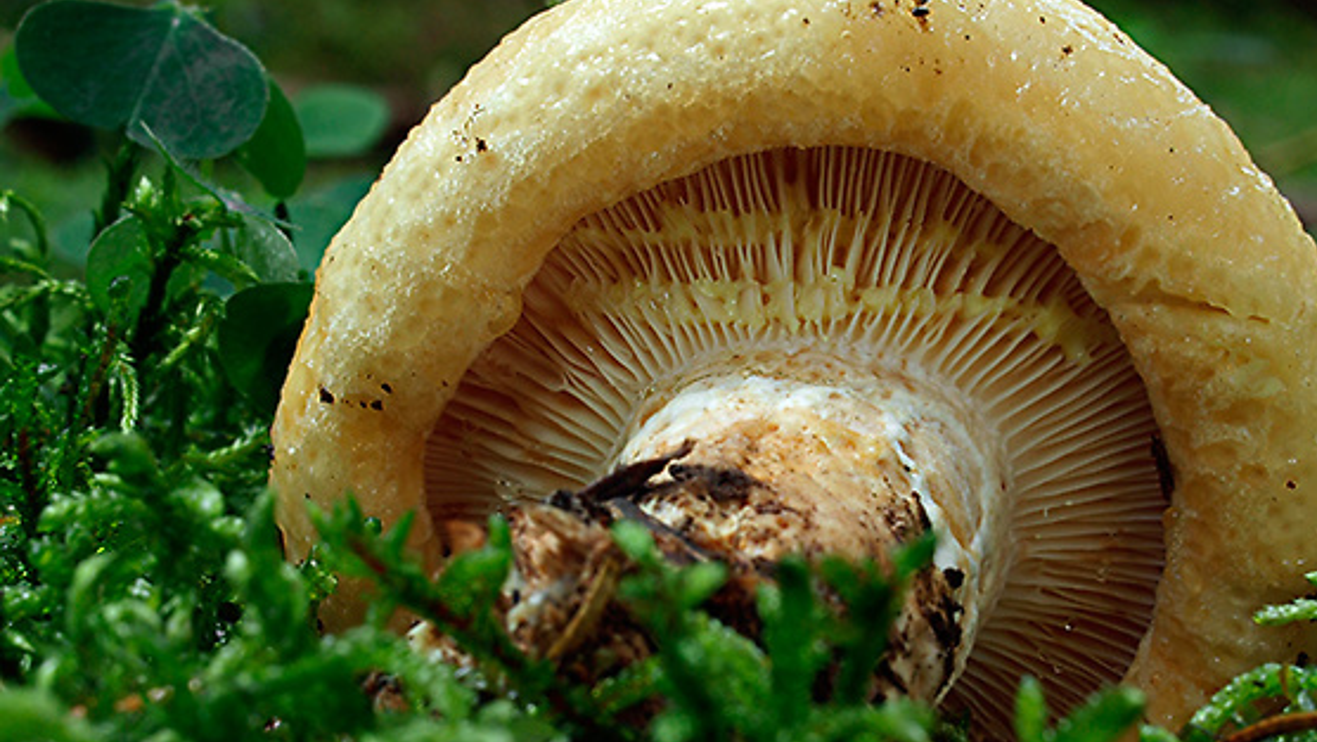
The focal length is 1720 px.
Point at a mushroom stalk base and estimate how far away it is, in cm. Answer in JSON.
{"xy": [789, 503], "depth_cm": 12.1}
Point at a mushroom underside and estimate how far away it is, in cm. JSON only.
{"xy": [839, 404], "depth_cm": 13.4}
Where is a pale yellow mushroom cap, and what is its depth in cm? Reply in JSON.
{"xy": [917, 103], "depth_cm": 12.4}
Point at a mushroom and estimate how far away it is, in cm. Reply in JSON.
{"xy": [861, 311], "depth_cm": 13.9}
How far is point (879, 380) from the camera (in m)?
0.138
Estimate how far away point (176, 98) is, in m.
0.162
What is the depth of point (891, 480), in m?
0.128
